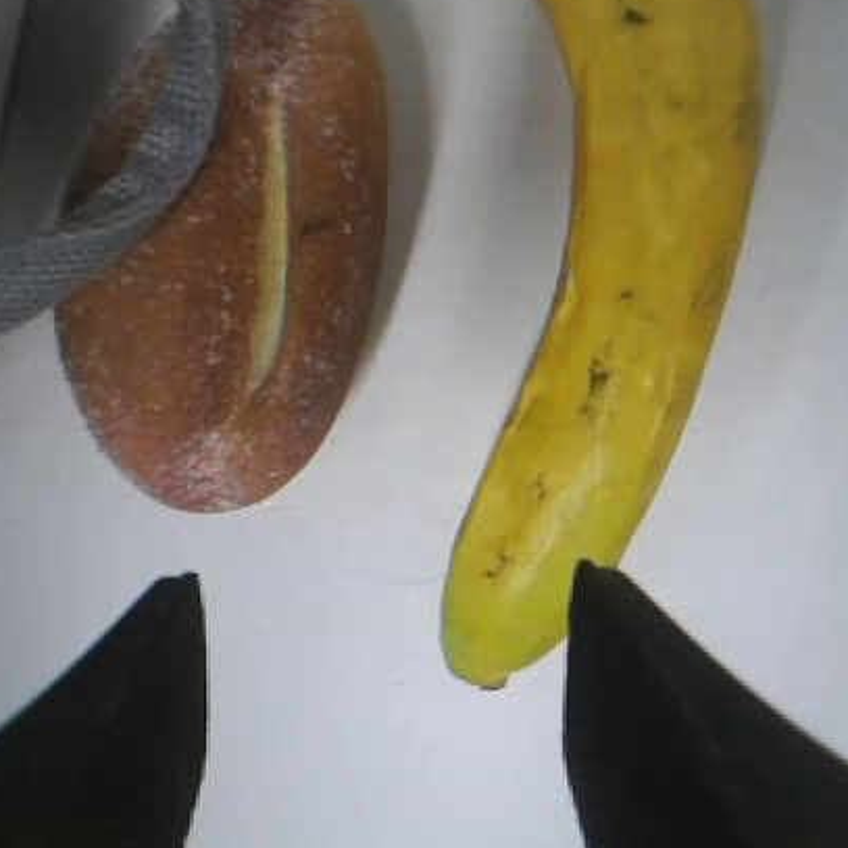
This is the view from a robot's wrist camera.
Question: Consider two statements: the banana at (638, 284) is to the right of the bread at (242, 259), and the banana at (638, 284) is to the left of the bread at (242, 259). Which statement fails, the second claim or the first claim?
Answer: The second claim

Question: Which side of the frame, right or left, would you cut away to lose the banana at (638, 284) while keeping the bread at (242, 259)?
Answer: Right

